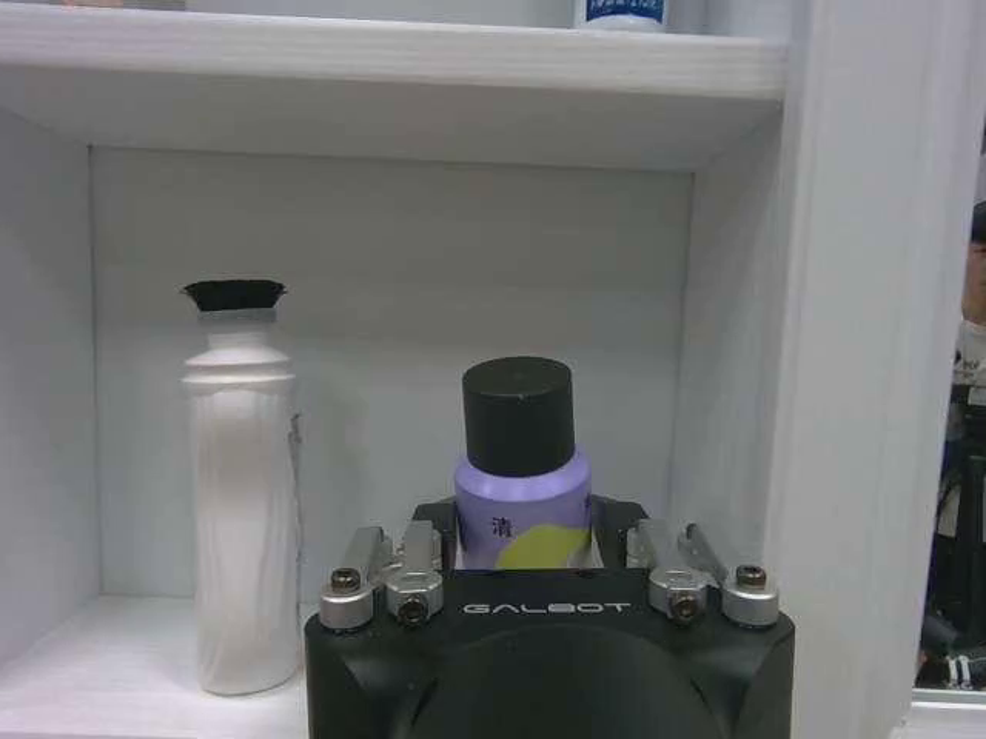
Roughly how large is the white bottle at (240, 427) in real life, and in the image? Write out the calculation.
Actual size ≈ 14.2 cm
Endpoints: (233, 280), (254, 691)
Size in the image = √((254 - 233)² + (691 - 280)²) = 412 px
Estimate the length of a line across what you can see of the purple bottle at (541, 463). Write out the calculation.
Actual size ≈ 4.3 cm
Endpoints: (461, 463), (587, 463)
Size in the image = 587 - 461 = 126 px
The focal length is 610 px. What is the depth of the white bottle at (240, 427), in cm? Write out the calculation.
Distance = focal length · actual size / size in the image = 610 · 14.2 / 412 = 21.0 cm
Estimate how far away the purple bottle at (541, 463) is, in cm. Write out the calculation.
Distance = focal length · actual size / size in the image = 610 · 4.3 / 126 = 20.8 cm
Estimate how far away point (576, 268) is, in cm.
26.0
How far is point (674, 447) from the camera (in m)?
0.27
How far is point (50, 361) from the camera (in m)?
0.24
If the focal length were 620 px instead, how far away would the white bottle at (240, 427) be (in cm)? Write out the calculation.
Distance = focal length · actual size / size in the image = 620 · 14.2 / 412 = 21.4 cm
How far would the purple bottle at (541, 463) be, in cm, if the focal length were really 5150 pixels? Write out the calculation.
Distance = focal length · actual size / size in the image = 5150 · 4.3 / 126 = 175.8 cm
